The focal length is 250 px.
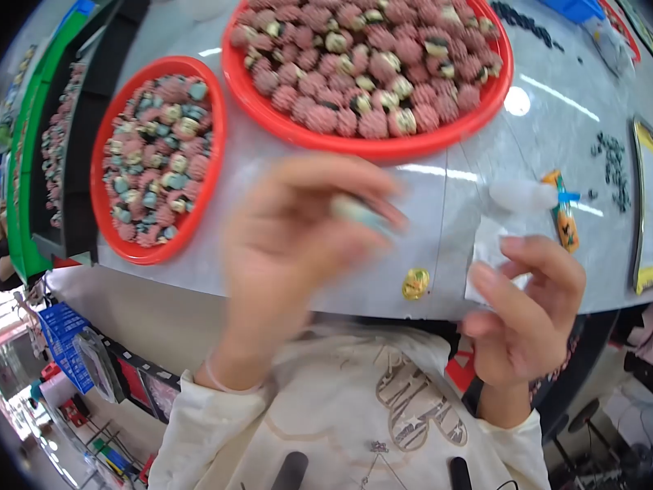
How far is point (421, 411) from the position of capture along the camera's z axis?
0.18 m

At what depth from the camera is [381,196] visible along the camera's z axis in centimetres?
10.5

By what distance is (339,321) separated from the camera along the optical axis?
1.110 feet

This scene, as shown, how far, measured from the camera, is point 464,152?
16.2 cm

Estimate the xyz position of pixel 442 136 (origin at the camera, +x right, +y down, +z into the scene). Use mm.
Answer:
(74, -70, 137)

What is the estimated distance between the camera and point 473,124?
0.13 metres

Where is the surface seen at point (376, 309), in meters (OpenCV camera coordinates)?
(0.040, 0.052, 0.193)

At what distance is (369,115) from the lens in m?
0.14

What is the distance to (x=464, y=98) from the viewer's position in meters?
0.13

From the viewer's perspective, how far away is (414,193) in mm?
172

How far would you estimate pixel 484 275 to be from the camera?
0.09 m
